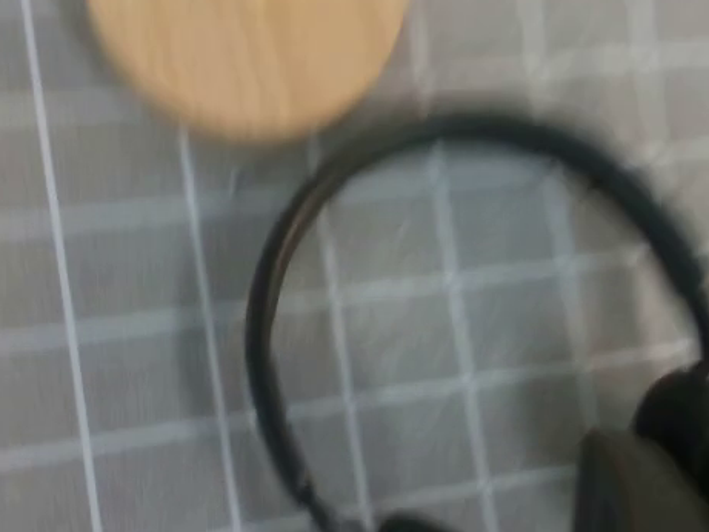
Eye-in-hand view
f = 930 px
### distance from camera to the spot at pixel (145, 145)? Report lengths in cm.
Approx. 35.0 cm

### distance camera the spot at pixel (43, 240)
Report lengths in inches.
Approx. 13.2 in

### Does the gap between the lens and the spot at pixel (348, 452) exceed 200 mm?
Yes

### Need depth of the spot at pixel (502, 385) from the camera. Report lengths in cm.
Approx. 36.7 cm

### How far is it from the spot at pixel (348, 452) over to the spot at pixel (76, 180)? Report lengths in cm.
Approx. 14.3 cm

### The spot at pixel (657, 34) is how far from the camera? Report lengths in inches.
Approx. 16.1 in

